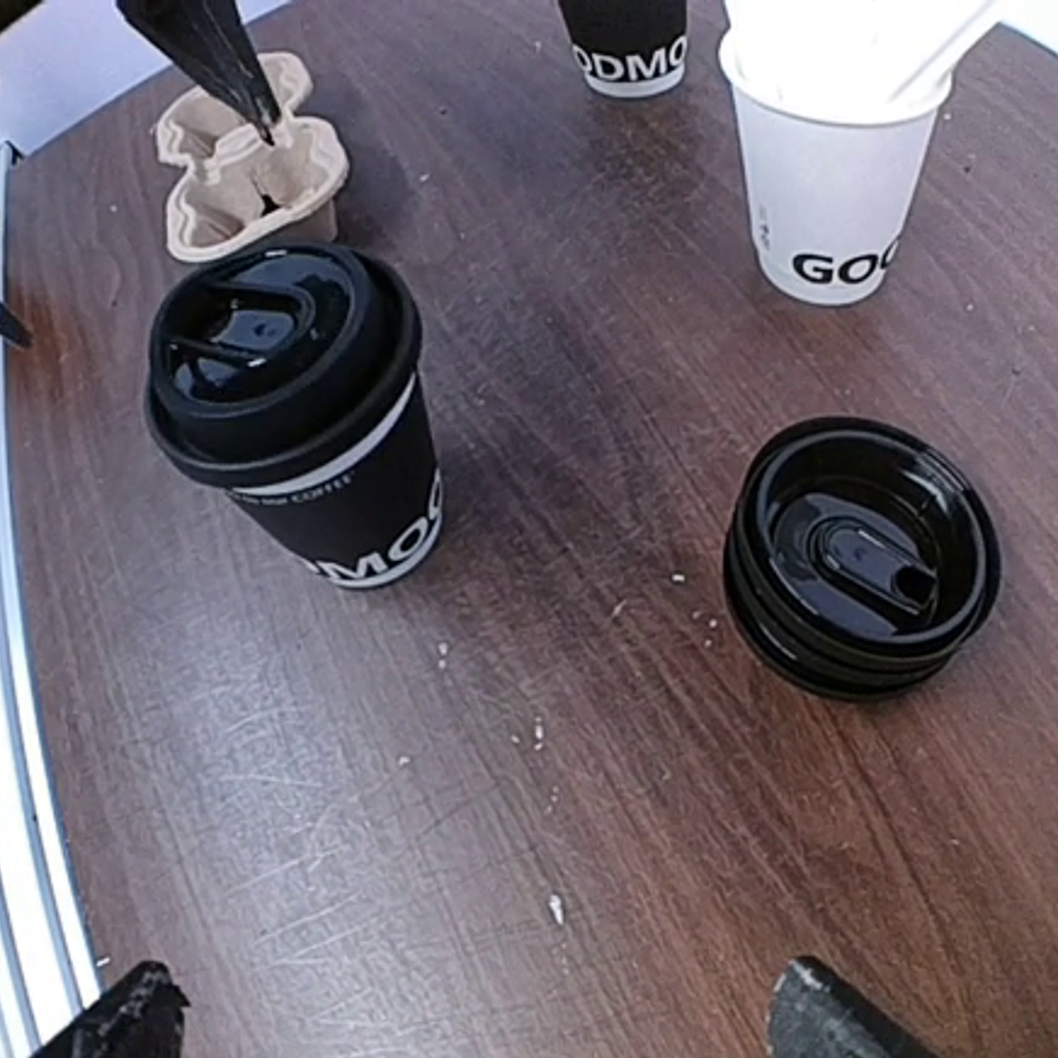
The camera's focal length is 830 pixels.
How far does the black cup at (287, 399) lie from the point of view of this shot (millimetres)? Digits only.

213

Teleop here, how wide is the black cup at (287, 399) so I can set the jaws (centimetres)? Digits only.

8.2

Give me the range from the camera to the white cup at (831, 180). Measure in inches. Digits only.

10.1

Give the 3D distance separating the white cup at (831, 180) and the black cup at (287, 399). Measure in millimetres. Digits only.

211

